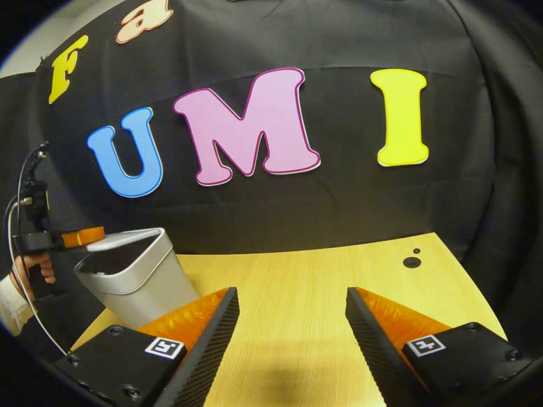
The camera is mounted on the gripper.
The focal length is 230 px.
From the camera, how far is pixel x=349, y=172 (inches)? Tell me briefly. From the lens, pixel x=349, y=172 is about 21.5 inches away.
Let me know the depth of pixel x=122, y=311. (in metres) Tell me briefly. Seen from the camera, pixel x=122, y=311 lies at a depth of 0.340 metres.
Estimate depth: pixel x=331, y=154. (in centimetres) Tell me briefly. The range from the camera to pixel x=331, y=154 is 52.8 centimetres.
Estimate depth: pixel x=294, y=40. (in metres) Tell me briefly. The camera sees pixel x=294, y=40 at a depth of 0.401 metres.
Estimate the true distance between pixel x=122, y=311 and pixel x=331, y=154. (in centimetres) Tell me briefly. Pixel x=331, y=154 lies at a distance from pixel x=122, y=311 of about 63.6 centimetres.
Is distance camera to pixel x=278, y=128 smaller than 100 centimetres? Yes.
